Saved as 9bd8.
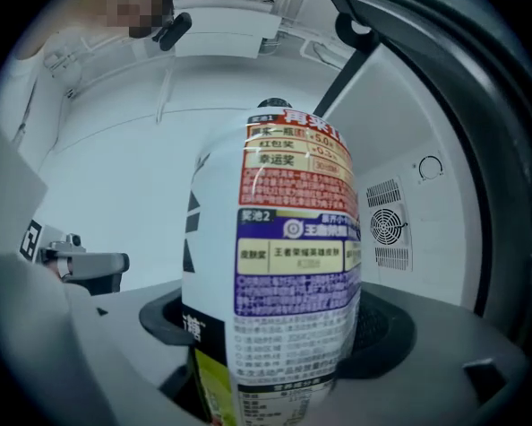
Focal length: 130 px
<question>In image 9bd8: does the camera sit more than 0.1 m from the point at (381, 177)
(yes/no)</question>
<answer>Yes</answer>
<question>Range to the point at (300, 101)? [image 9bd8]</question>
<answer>1.186 m</answer>
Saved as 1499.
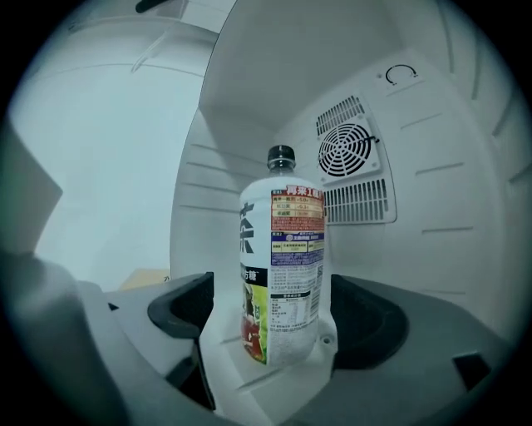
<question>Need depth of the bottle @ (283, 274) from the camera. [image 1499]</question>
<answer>0.087 m</answer>
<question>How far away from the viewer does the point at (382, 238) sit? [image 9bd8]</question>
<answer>0.244 m</answer>
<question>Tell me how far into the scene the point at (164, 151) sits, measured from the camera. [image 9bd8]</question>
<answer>0.811 m</answer>
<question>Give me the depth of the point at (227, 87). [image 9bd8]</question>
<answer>1.010 m</answer>
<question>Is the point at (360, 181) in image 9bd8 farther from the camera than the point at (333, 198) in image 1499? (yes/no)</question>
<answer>Yes</answer>
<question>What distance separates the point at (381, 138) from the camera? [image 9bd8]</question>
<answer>0.146 m</answer>
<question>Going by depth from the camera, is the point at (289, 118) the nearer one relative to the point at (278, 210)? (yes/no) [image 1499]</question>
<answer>No</answer>
